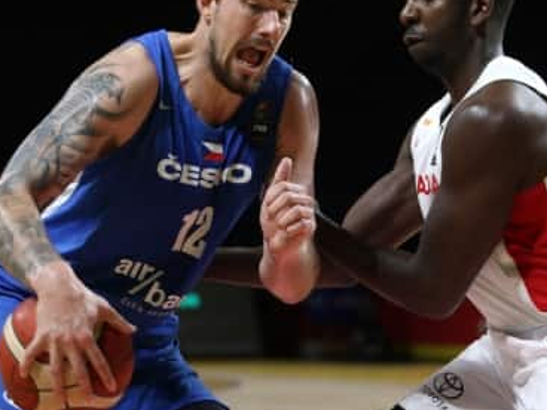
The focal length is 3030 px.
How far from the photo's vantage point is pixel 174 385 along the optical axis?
24.4ft

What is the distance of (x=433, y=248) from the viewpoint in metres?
6.98

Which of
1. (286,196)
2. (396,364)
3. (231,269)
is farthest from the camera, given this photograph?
(396,364)

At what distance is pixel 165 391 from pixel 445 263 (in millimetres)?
858

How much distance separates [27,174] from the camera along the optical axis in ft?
21.6

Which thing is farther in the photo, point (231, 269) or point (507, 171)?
point (231, 269)

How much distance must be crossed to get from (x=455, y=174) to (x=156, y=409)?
99 cm

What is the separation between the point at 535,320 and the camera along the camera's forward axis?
7.28 metres

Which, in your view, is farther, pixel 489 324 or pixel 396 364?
pixel 396 364

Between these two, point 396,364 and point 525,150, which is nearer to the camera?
point 525,150

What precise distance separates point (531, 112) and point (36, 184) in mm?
1165

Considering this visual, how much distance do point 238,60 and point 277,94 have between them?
0.37 m

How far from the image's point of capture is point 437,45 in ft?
24.6

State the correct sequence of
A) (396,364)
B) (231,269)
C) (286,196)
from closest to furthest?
1. (286,196)
2. (231,269)
3. (396,364)

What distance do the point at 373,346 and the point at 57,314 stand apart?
28545 mm

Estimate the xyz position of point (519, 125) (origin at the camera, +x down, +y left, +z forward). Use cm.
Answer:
(-18, -56, 688)

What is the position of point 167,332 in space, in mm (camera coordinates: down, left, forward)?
(319, 267, 7610)

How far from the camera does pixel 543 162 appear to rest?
6.92m

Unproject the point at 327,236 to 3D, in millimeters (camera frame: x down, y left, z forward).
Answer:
(79, -134, 7464)

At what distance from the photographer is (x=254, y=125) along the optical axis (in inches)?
290

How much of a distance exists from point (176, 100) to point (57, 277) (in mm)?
1127

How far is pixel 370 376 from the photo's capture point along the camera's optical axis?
2909 cm

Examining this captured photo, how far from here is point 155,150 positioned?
7009 millimetres
